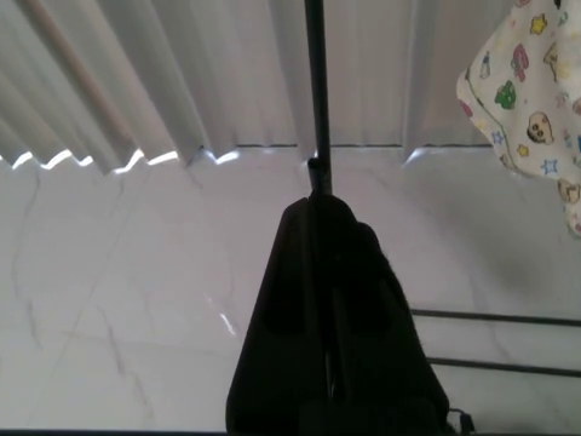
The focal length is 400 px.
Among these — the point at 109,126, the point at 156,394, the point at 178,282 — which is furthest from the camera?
the point at 109,126

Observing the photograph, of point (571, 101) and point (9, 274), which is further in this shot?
point (9, 274)

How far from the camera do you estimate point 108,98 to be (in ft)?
4.81

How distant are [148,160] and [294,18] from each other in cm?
90.9

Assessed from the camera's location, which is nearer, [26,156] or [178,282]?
[178,282]

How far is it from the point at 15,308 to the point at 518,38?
168.3 cm

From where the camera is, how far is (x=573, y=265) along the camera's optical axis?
4.007ft

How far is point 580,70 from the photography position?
1.672 ft

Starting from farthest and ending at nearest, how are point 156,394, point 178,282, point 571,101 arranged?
point 178,282, point 156,394, point 571,101

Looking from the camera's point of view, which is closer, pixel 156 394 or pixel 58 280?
pixel 156 394

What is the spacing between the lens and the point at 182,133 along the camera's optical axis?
1568 millimetres

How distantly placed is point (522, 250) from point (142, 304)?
1.28 meters

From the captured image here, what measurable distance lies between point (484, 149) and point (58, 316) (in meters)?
1.67

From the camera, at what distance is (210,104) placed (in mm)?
1444

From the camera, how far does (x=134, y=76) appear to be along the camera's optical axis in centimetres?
137.4

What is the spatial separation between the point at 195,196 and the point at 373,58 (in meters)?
0.83

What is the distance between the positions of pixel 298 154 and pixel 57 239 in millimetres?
1032

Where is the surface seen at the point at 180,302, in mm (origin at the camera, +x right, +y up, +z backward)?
(-372, -289, -1325)

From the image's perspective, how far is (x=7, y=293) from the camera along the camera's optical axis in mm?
1434

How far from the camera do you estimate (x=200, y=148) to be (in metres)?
1.68

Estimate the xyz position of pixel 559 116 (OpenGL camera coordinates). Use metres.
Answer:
(0.398, 0.150, -0.584)

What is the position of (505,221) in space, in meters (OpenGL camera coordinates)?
(0.727, -0.011, -1.336)

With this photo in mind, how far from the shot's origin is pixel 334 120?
1.45 meters
